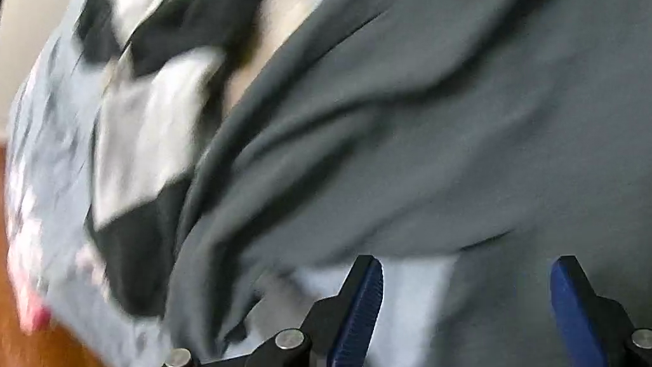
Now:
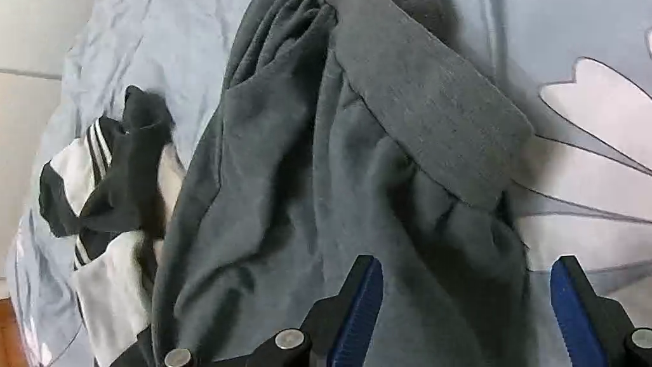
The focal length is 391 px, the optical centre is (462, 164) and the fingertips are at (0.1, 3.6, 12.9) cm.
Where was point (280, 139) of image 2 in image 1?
out of view
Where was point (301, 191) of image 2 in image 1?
[525, 32]
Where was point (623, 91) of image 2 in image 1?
out of view
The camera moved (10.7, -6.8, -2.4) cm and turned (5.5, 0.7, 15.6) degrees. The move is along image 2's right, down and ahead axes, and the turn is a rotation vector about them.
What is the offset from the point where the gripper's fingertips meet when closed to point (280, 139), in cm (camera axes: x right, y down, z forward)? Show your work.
Match in image 1: out of view, so can't triangulate
Depth: about 19.7 cm
Right of the camera: about -9.9 cm
Down from the camera: about -1.4 cm
Offset = (right, down, depth) - fingertips = (-9.9, -1.4, 19.7) - (0.1, 3.6, 12.9) = (-10.0, -5.0, 6.8) cm
Would closing now pinch that exact spot? no
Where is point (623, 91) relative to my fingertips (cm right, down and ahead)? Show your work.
Match in image 1: out of view, so can't triangulate
Depth: about 15.0 cm
Right of the camera: about 6.7 cm
Down from the camera: about -3.0 cm
Offset = (right, down, depth) - fingertips = (6.7, -3.0, 15.0) - (0.1, 3.6, 12.9) = (6.6, -6.6, 2.1) cm
Would closing now pinch that exact spot? no
